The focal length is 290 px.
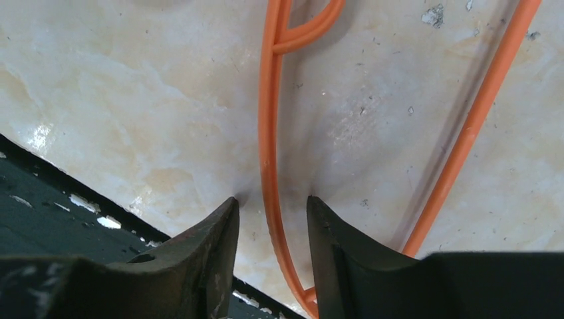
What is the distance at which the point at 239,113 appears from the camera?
13.2 centimetres

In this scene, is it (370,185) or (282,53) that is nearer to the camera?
(282,53)

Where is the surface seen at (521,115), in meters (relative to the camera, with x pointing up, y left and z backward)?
(0.022, -0.113, -0.134)

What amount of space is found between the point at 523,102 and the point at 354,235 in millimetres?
109

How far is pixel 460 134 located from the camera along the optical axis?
137 mm

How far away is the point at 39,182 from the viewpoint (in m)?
0.143

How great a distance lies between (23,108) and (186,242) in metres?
0.110

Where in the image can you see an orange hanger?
(269, 133)

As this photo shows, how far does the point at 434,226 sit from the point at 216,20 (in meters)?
0.152

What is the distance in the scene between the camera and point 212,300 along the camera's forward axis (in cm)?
8.3

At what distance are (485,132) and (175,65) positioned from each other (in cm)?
14.7

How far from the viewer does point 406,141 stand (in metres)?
0.138

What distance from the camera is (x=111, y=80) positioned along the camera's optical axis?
0.125m

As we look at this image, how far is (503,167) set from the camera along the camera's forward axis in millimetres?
144

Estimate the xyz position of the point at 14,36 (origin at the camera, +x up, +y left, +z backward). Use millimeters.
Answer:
(51, 110, -118)

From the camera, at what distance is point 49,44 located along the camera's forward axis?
4.68 inches

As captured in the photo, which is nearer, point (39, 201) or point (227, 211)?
point (227, 211)
